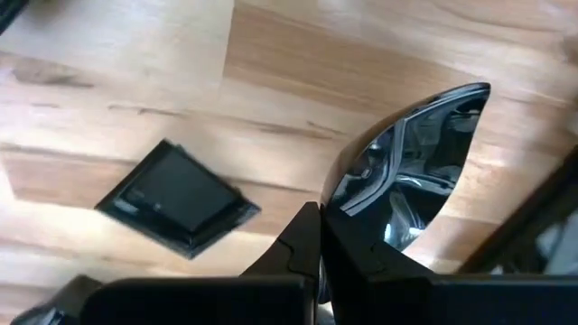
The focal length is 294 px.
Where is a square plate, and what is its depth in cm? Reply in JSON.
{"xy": [176, 201], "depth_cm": 16.8}
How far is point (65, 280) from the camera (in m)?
0.208
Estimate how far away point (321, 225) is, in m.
0.086
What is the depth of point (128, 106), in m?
0.137
